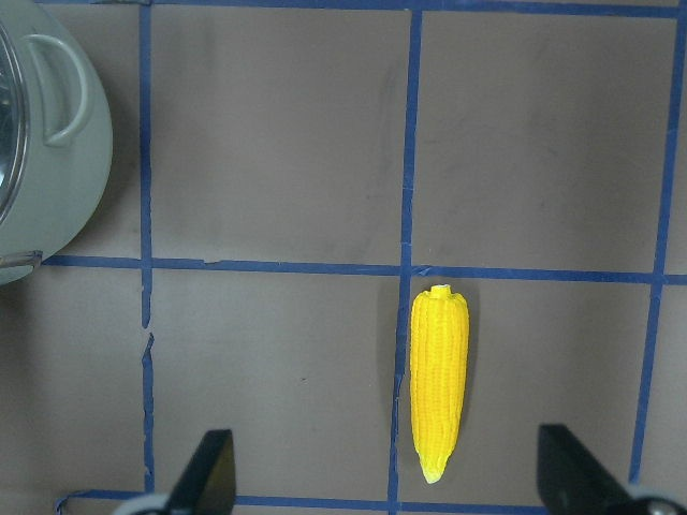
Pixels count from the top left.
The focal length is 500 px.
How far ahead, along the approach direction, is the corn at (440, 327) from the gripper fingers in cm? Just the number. 26.3
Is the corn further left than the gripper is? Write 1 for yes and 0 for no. 0
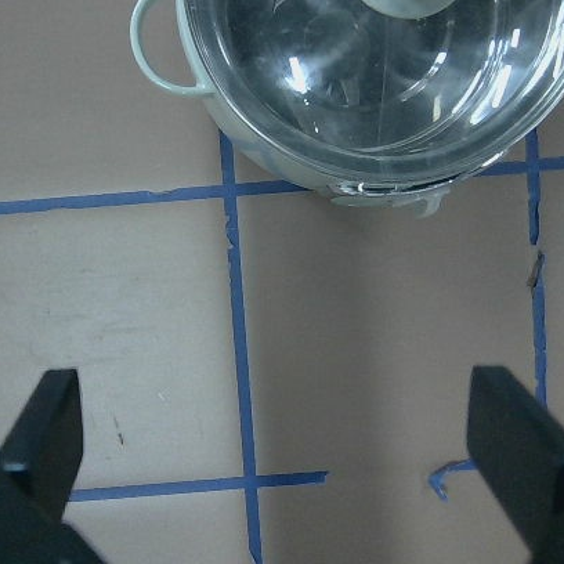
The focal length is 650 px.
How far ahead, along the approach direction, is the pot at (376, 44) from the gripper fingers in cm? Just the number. 32.6
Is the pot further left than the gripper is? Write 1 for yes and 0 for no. 0
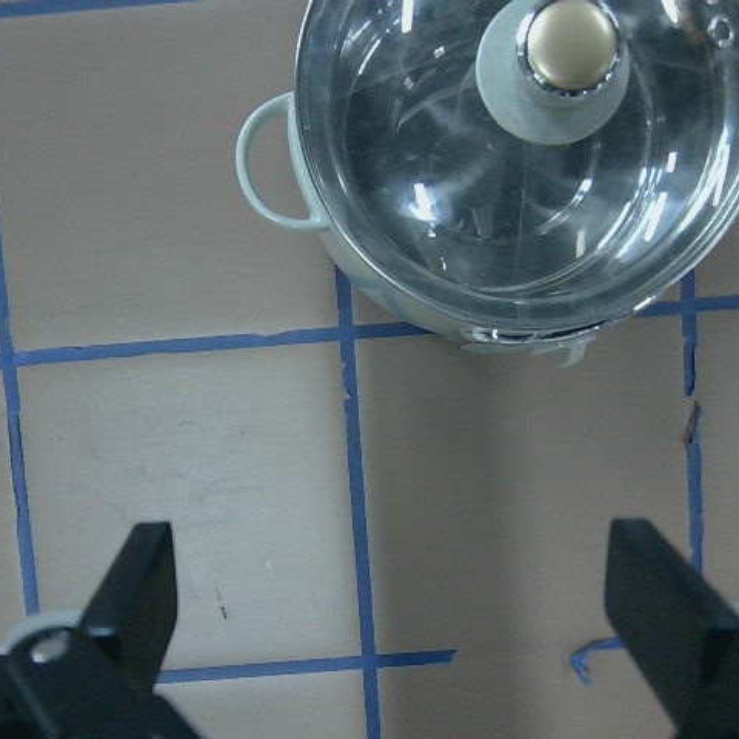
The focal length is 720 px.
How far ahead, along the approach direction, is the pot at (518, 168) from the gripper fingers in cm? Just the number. 31.9
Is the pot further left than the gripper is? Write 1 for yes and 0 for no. 0
